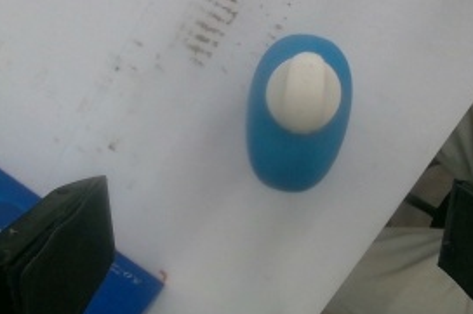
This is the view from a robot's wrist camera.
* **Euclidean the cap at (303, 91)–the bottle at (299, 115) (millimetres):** 11
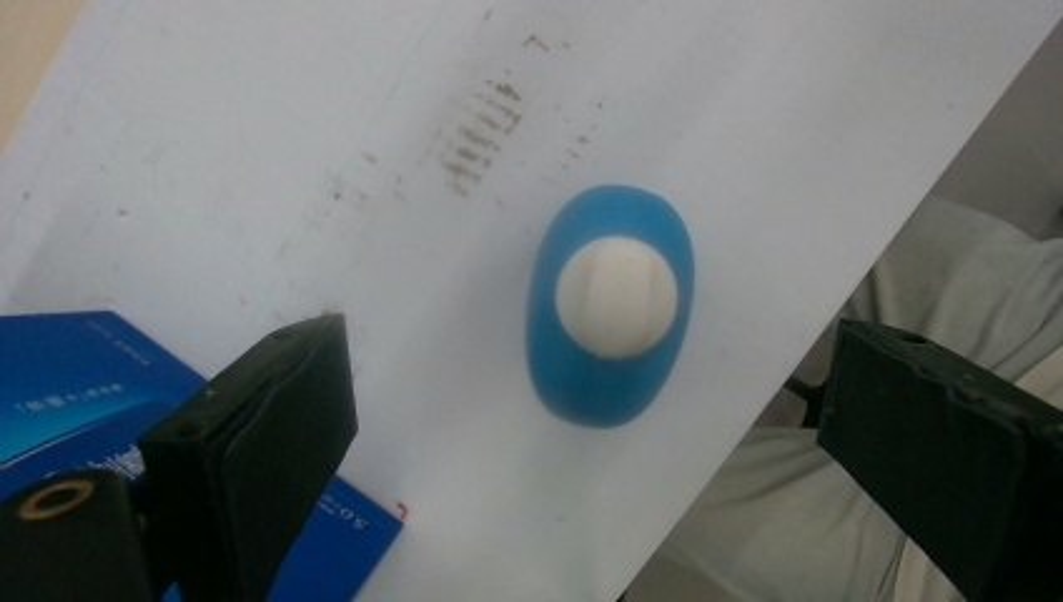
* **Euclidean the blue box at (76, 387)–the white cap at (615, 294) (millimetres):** 299
